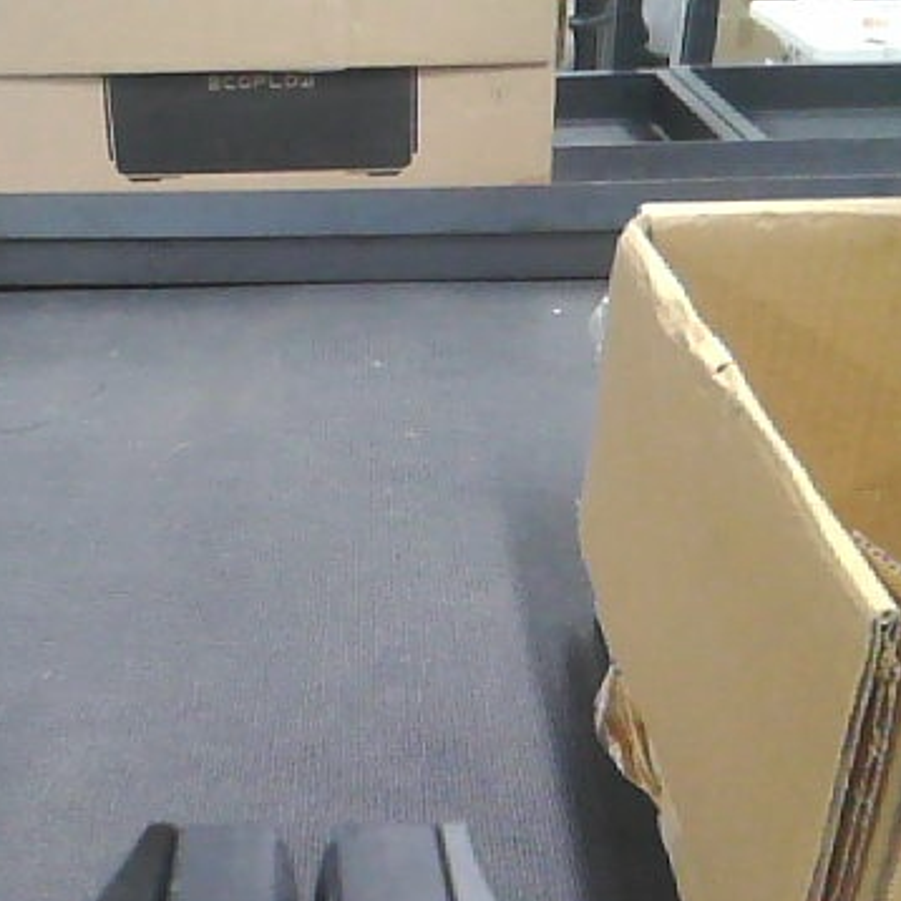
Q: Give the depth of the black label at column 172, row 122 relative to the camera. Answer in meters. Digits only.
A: 1.002
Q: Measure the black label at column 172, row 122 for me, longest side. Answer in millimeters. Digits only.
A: 245
